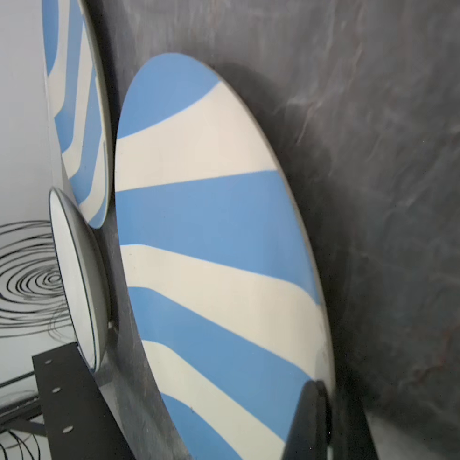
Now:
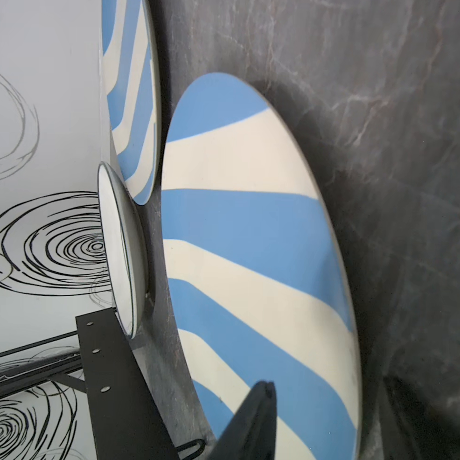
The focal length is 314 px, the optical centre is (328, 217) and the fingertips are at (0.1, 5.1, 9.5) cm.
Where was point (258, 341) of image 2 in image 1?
[226, 338]
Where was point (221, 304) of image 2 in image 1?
[187, 306]
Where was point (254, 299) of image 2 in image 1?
[220, 293]
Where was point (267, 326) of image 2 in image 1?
[235, 320]
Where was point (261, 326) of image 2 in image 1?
[228, 321]
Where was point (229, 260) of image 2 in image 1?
[192, 256]
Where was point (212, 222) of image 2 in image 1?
[171, 219]
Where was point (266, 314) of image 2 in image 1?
[233, 307]
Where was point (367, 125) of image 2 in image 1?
[305, 127]
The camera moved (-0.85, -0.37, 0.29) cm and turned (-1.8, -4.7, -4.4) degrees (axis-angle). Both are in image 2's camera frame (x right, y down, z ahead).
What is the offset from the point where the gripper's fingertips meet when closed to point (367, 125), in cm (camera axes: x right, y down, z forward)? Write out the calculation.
Match in image 1: (305, 127)
Lens distortion: small
Without the rotation = (305, 127) rotated by (1.8, 4.7, 4.4) degrees = (338, 116)
Parallax in x = 338 − 367 = -29 px
Pixels from centre = 338 − 328 = 10 px
Depth = (focal length × move right − pixels from centre × move ahead) / parallax = (314 × (-0.85) − 10 × 0.29) / (-29) = (-266.9 − 2.9) / (-29) = -269.8 / (-29) = 9.3 cm
Right of the camera ≈ 1.2 cm
Down from the camera ≈ -2.5 cm
From the fingertips = (right, down, depth) − fingertips = (1.2, -2.5, 9.3) − (0.1, 5.1, 9.5) = (1.1, -7.6, -0.2) cm
Between the fingers? no
